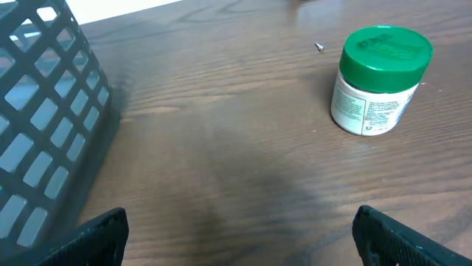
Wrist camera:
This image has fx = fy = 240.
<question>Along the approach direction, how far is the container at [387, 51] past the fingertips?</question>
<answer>approx. 5.2 inches</answer>
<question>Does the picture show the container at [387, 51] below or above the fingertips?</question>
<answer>above</answer>
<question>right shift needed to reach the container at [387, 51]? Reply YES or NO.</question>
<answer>YES</answer>
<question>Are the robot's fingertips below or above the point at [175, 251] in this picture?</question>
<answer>above</answer>
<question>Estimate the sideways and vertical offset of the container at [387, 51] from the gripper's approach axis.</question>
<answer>4.8 inches to the right, 1.9 inches up</answer>
